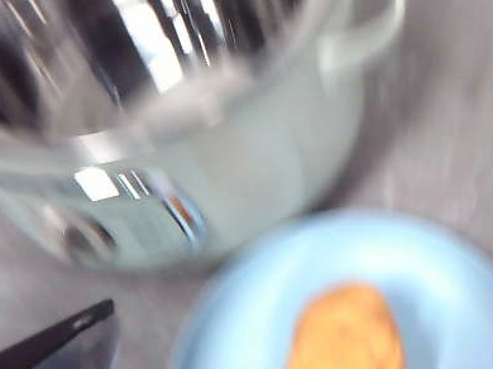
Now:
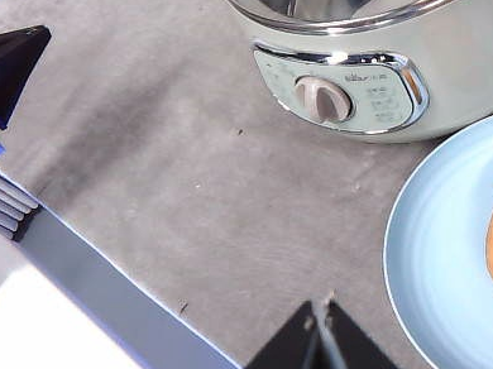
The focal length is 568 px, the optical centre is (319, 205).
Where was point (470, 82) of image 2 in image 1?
[250, 204]
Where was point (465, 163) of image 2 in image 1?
[259, 289]
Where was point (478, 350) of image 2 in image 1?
out of view
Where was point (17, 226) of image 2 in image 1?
out of view
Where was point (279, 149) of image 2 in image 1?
[38, 286]
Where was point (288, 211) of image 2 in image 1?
out of view
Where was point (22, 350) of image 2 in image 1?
out of view
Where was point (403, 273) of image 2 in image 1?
out of view
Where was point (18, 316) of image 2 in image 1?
out of view
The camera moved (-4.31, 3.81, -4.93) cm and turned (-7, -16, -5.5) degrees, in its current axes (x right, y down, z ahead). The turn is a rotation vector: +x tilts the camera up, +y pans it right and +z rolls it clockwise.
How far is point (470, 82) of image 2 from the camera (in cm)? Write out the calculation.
Match in image 1: (250, 204)
Lens distortion: small
With the camera's turn undone = (250, 204) rotated by (7, 16, 5.5) degrees = (414, 135)
Shift in x = 414 − 470 = -56 px
Pixels from centre = 414 − 319 = 95 px
Depth = (focal length × move right − pixels from centre × move ahead) / shift = (568 × (-4.31) − 95 × (-4.93)) / (-56) = (-2448.08 − (-468.35)) / (-56) = -1979.73 / (-56) = 35.4 cm
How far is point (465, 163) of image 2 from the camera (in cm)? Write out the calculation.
Match in image 1: (259, 289)
Lens distortion: small
With the camera's turn undone = (259, 289) rotated by (7, 16, 5.5) degrees = (414, 221)
Shift in y = 221 − 163 = 58 px
Pixels from centre = 221 − 205 = 16 px
Depth = (focal length × move down − pixels from centre × move ahead) / shift = (568 × 3.81 − 16 × (-4.93)) / 58 = (2164.08 − (-78.88)) / 58 = 2242.96 / 58 = 38.7 cm
